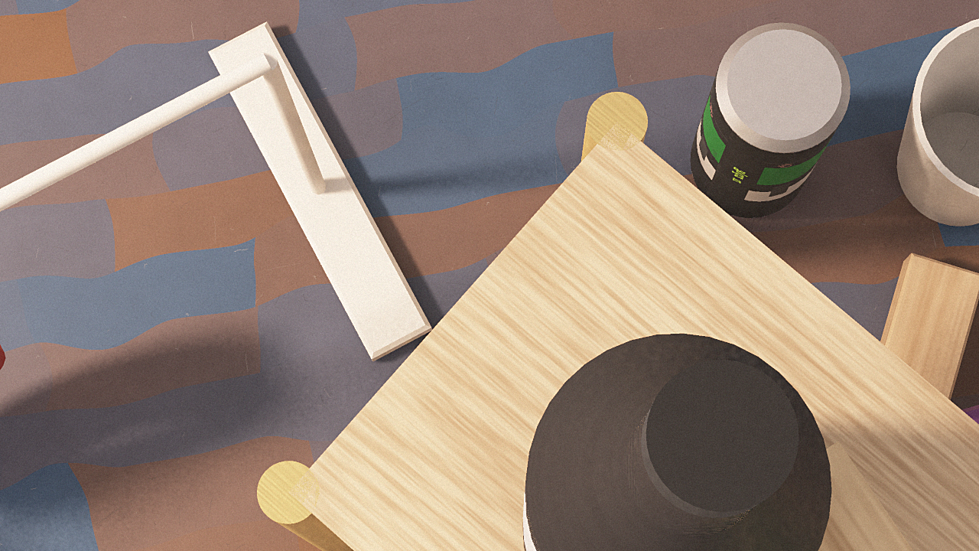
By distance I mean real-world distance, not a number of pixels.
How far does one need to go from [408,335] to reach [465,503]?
24.2 centimetres

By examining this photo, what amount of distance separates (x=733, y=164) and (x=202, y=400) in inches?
10.27

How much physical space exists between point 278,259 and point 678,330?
0.29 metres

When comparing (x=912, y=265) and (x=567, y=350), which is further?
(x=912, y=265)

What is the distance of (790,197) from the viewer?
3.141 ft

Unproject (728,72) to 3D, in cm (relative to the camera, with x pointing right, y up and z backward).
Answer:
(9.4, 8.0, -85.3)

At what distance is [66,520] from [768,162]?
0.35 metres

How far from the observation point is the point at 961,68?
3.051 feet

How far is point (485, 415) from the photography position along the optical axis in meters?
0.73

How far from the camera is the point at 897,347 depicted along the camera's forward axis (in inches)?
37.20

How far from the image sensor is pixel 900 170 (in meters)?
0.97

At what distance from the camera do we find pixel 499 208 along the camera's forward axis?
0.98 m

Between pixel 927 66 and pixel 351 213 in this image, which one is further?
pixel 351 213

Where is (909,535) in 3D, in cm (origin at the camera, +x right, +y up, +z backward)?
(13.9, -8.6, -72.1)

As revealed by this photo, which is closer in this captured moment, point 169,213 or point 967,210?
point 967,210

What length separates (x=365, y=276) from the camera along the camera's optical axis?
96.5cm

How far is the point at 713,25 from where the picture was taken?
1.00 meters

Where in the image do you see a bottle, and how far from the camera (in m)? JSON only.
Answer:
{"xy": [678, 454], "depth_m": 0.426}
